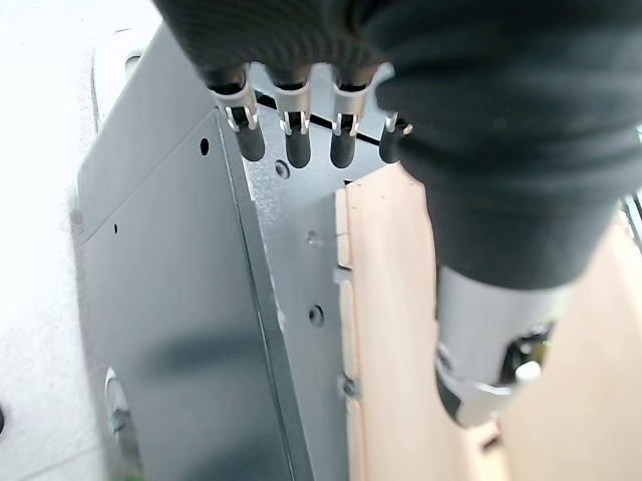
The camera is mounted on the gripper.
Prompt: the camera and the spot at pixel (317, 196) less than 20 centimetres apart?
Response: nope

Prompt: Say the depth of the spot at pixel (305, 190). Use cm.
Response: 24.2

Prompt: Depth of the spot at pixel (290, 295) from the viewer (cm)?
Response: 20.7

Prompt: Is the spot at pixel (285, 233) further back in the scene than the spot at pixel (42, 136)?
Response: nope

Prompt: Guess how far the spot at pixel (416, 374) is from the lens. Use cm.
Response: 19.0

Prompt: How much distance separates the camera from the spot at pixel (264, 169) (cm)?
Response: 21.7

